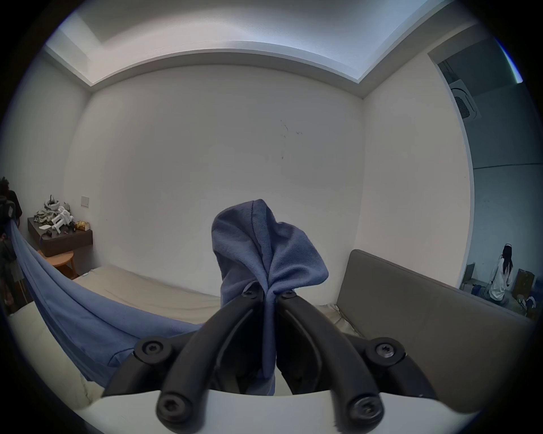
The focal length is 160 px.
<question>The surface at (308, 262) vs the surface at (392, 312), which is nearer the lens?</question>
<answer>surface at (308, 262)</answer>
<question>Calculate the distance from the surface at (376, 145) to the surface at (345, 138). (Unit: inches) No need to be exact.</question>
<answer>10</answer>
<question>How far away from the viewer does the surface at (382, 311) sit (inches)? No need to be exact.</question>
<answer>25</answer>
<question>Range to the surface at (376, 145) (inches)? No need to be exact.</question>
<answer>38</answer>
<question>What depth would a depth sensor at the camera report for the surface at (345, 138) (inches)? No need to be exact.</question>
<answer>42</answer>
